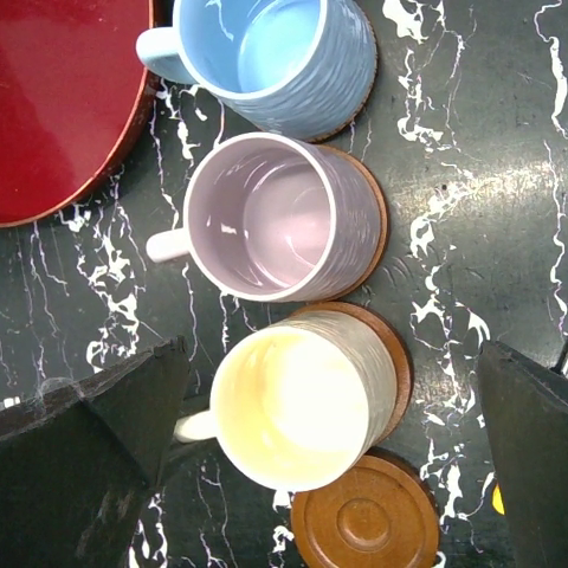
In OpenGL-style texture coordinates with v = 0 at the bottom of the image, which has the smaller v, the lilac mug at column 283, row 233 or the light blue mug at column 279, row 53?
Answer:
the lilac mug
Sorting by position in the frame with the highest in the image listed first, which of the lilac mug at column 283, row 233 or the light blue mug at column 279, row 53 comes first?
Answer:
the light blue mug
